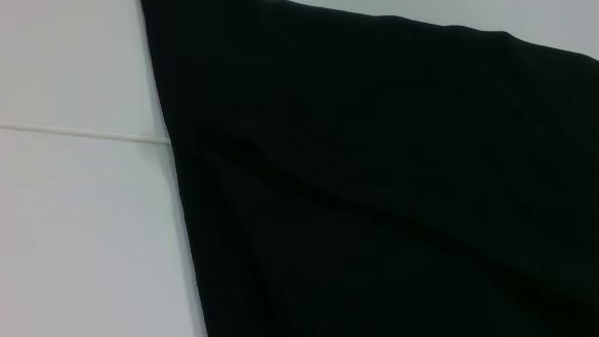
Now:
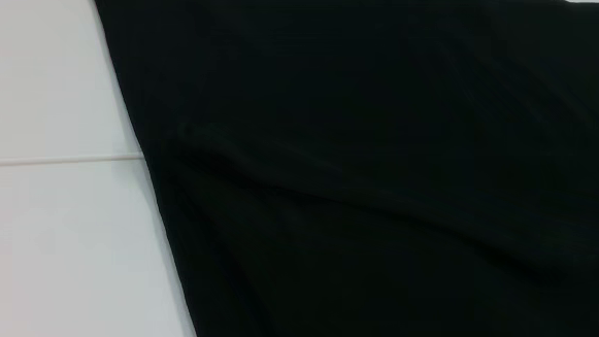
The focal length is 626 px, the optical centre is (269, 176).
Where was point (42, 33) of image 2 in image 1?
[85, 16]
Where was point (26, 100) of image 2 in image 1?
[62, 74]
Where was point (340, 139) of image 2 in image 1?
[365, 155]
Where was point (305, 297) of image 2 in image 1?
[316, 297]
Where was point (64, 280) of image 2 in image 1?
[78, 246]
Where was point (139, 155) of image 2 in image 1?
[166, 140]
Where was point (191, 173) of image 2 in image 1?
[214, 164]
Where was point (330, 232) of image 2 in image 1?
[346, 240]
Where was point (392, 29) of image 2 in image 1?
[425, 61]
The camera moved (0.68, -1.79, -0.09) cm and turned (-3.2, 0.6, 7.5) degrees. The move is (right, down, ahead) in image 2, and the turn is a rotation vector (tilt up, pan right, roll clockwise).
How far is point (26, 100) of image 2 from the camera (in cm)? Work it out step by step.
Match in image 1: (62, 74)
Lens distortion: small
With the camera's turn undone = (62, 74) rotated by (3.2, -0.6, -7.5) degrees = (39, 66)
Shift in y = 66 - 100 = -34 px
Pixels from centre = 66 - 176 = -110 px
Depth = (focal length · move down - pixels from centre · move ahead) / shift = (626 · (-1.79) - (-110) · (-0.09)) / (-34) = (-1120.54 - 9.9) / (-34) = -1130.44 / (-34) = 33.2 cm
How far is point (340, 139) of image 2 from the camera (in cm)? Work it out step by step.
Match in image 1: (365, 155)
Lens distortion: small
With the camera's turn undone = (365, 155) rotated by (3.2, -0.6, -7.5) degrees = (353, 108)
Shift in y = 108 - 139 = -31 px
Pixels from centre = 108 - 176 = -68 px
Depth = (focal length · move down - pixels from centre · move ahead) / shift = (626 · (-1.79) - (-68) · (-0.09)) / (-31) = (-1120.54 - 6.12) / (-31) = -1126.66 / (-31) = 36.3 cm
